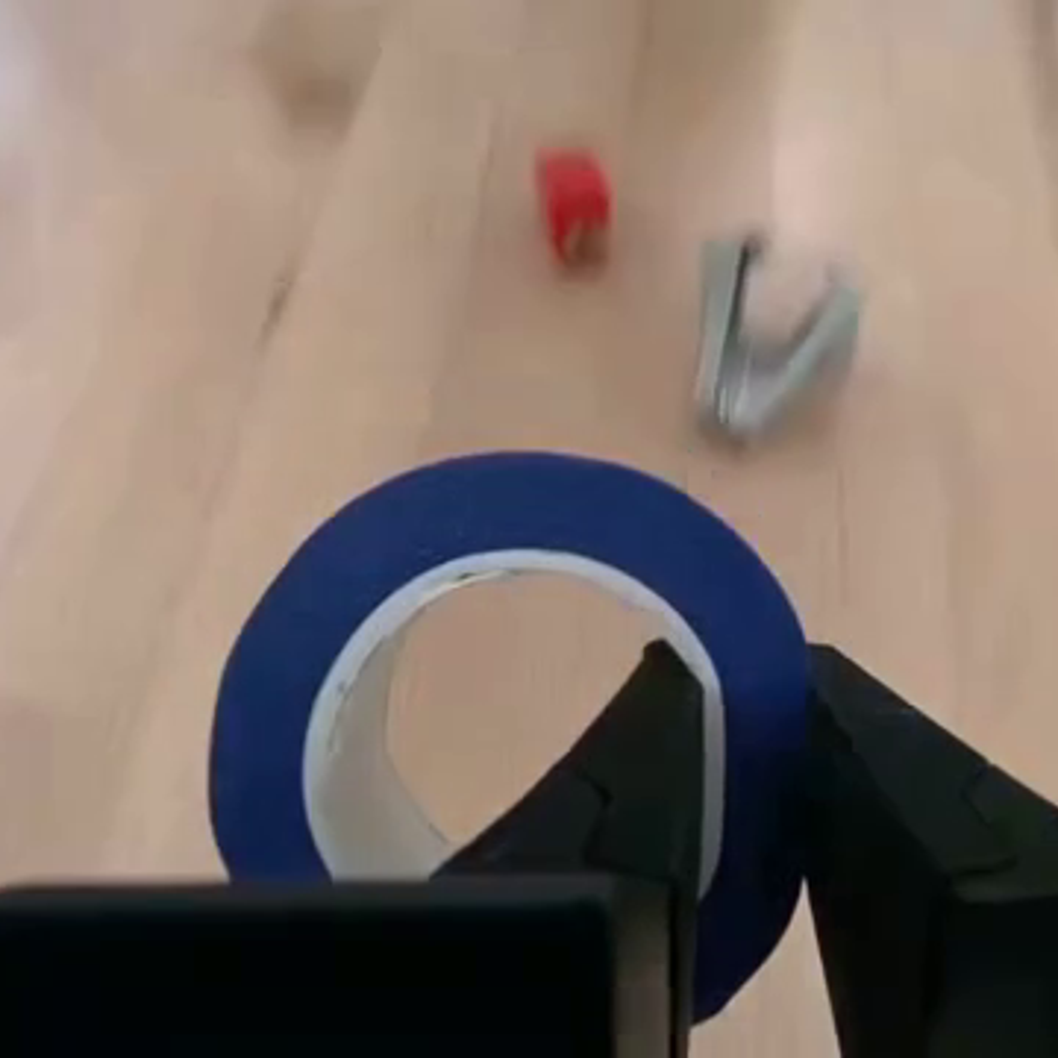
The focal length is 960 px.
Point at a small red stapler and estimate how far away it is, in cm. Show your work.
Pixel: (571, 201)
Endpoints: (573, 151), (573, 265)
Span in pixels = 265 - 151 = 114 px
Real span ~ 3.4 cm
Depth = focal length * real span / span in pixels = 960 * 3.4 / 114 = 28.6 cm
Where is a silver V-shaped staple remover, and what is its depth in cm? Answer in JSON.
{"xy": [747, 395], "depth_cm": 26.2}
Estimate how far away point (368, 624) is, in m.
0.098
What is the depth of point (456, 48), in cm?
33.8
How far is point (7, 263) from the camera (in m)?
0.278
